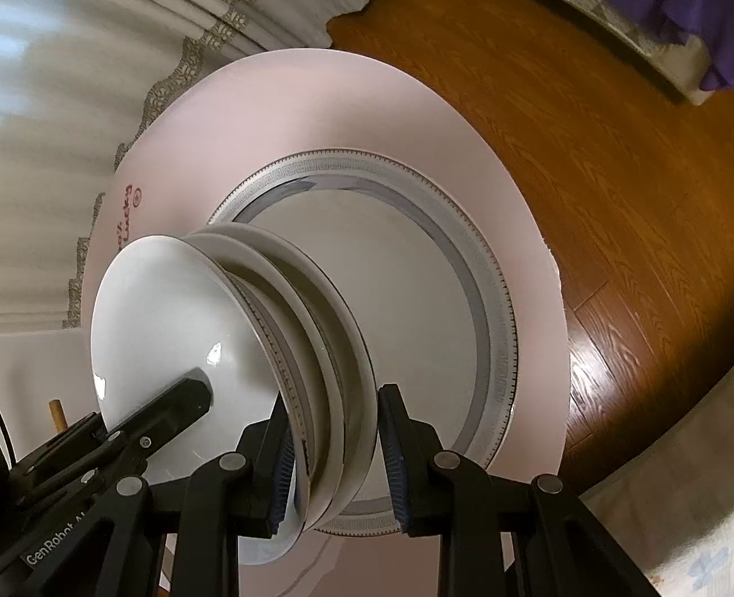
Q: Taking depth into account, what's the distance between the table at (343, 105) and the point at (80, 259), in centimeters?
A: around 124.0 cm
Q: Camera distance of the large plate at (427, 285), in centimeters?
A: around 14.7 cm
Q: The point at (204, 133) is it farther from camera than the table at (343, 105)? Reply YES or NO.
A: YES
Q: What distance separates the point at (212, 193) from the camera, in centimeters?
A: around 23.2 cm
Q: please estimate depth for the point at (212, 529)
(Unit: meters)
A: around 0.052 m
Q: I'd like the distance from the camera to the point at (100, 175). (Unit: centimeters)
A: around 76.8 cm
